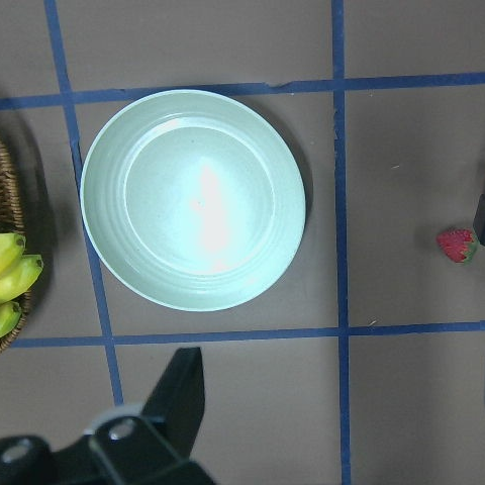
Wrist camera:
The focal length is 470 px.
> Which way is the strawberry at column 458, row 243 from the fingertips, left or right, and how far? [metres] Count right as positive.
0.115
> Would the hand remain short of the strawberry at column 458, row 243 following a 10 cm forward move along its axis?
yes
